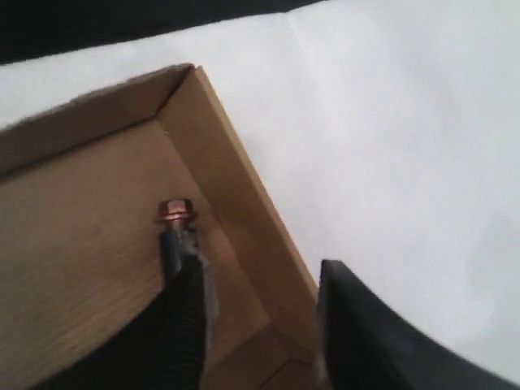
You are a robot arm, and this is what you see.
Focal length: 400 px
The copper bolt is approximately 19 millimeters in width.
The range from the camera to the cardboard box is 211 millimeters.
The photo places the copper bolt at a depth of 211 millimeters.
